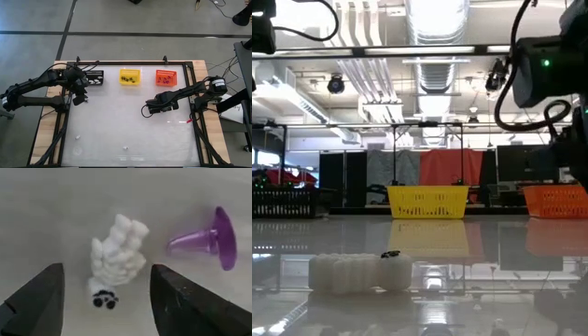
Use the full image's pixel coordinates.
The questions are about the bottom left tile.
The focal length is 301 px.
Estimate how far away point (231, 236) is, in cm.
10.0
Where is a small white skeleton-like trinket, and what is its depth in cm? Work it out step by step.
Location: (115, 257)
Edge pixels: (113, 308), (122, 214)
Size in the image = sqrt((122 - 113)**2 + (308 - 214)**2) = 94 px
Real size ~ 3.1 cm
Distance = focal length * real size / size in the image = 301 * 3.1 / 94 = 9.9 cm
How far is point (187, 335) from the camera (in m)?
0.079
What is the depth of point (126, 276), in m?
0.100
